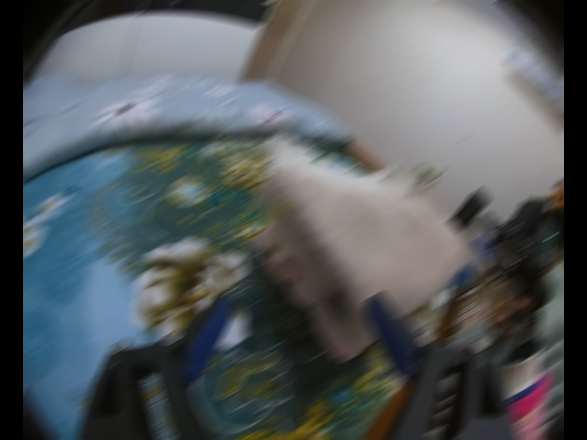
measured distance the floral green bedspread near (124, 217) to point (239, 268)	20.8 cm
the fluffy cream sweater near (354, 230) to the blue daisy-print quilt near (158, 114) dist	52.1 cm
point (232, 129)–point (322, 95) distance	221.9 cm
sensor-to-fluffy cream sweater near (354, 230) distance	16.1 cm
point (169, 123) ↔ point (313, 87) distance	249.1 cm
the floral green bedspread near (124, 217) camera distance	24.0 cm
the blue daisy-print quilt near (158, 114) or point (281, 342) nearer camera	point (281, 342)
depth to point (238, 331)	21.3 cm
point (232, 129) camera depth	49.4 cm
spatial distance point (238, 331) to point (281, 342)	5.2 cm
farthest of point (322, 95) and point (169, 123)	point (322, 95)
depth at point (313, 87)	216.6 cm
